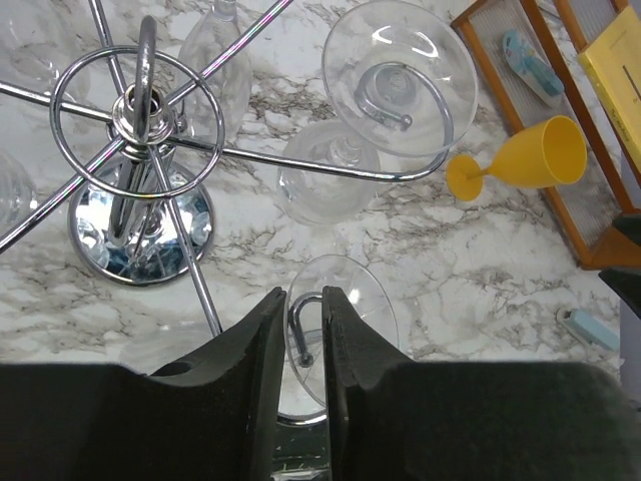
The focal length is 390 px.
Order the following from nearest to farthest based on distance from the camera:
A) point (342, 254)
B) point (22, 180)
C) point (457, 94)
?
1. point (457, 94)
2. point (22, 180)
3. point (342, 254)

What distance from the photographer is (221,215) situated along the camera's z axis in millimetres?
463

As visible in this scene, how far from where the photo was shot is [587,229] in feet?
2.385

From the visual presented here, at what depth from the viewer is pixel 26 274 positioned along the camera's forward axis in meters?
0.382

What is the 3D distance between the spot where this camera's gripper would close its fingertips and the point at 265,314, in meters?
0.040

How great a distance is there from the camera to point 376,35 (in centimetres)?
15.9

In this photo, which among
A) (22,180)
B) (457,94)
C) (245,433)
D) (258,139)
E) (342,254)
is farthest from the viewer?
(342,254)

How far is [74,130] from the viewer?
0.407 m

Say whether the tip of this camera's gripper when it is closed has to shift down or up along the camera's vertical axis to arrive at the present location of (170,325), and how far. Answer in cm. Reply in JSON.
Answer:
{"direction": "down", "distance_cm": 6.9}

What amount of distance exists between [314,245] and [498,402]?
477 mm

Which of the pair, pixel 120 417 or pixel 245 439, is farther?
pixel 245 439

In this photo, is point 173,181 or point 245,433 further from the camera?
point 173,181

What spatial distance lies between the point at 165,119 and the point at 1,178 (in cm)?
35.8

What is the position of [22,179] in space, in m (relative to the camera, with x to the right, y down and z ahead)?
(-0.300, -0.065, 0.386)

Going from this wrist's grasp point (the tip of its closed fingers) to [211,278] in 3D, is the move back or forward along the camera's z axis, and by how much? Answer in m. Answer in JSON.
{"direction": "forward", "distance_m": 0.304}

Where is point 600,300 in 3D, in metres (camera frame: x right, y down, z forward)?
(0.522, 0.103, 0.734)

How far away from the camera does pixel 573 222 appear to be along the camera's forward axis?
0.684m

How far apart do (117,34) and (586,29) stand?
584mm

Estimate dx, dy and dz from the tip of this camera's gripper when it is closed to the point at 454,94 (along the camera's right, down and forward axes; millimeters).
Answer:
(63, -83, 18)

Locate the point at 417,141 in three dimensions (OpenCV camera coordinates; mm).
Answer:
(37, -42, 158)

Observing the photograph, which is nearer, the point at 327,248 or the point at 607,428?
the point at 607,428

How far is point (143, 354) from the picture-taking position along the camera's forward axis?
419mm

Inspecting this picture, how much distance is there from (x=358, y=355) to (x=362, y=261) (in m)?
0.455

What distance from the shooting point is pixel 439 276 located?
1.918 ft

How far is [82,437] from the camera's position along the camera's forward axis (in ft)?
0.100

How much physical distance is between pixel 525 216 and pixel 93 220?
0.638 metres

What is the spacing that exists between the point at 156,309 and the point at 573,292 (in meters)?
0.694
